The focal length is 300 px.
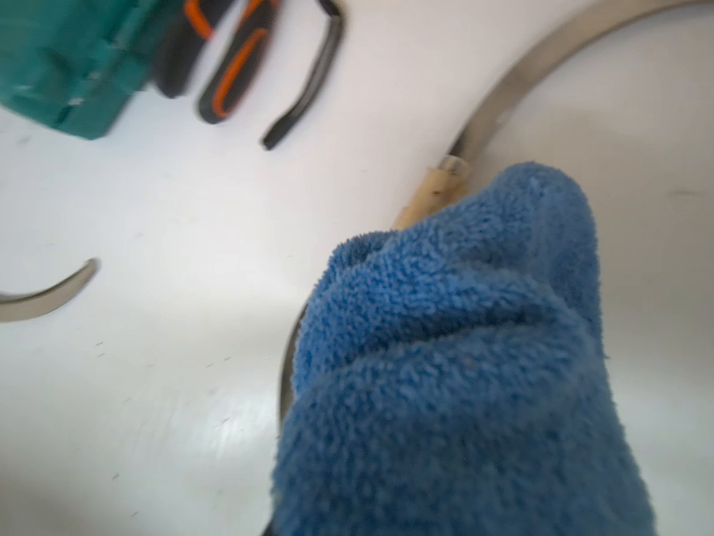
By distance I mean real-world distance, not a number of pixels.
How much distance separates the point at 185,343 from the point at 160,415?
45mm

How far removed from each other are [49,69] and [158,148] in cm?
5.9

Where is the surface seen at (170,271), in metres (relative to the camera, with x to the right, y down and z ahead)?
(-0.120, 0.002, 0.189)

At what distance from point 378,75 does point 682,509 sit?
24.7 cm

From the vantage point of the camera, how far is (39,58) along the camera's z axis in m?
0.153

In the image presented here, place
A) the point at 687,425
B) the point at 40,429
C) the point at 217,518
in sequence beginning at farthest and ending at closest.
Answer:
1. the point at 40,429
2. the point at 217,518
3. the point at 687,425

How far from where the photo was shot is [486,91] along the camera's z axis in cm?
16.4

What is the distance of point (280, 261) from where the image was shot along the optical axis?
17.7cm

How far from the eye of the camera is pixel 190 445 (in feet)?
0.592

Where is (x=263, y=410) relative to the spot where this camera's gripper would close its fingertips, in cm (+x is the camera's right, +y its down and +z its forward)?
(-5.1, 2.8, 7.8)

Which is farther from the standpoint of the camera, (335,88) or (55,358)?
(55,358)

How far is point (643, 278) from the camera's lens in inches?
5.84

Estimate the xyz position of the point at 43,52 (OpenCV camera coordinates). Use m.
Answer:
(-0.168, -0.107, 0.153)

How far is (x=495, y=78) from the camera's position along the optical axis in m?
0.164

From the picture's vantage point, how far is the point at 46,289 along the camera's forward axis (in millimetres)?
203

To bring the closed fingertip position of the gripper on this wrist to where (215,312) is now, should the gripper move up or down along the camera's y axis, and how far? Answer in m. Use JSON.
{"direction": "up", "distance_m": 0.023}

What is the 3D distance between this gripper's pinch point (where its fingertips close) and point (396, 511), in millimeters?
48

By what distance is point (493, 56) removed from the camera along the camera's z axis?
6.48 inches

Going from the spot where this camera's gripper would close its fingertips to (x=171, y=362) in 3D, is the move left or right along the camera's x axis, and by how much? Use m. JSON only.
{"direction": "left", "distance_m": 0.114}

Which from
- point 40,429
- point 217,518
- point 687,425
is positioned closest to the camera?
point 687,425

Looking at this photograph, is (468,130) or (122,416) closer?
(468,130)

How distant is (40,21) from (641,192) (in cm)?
31.7

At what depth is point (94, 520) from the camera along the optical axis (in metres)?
0.188

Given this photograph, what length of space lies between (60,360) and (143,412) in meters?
0.074

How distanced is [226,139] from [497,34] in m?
0.168

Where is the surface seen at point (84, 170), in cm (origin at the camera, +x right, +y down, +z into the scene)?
(-19.4, -6.5, 20.4)
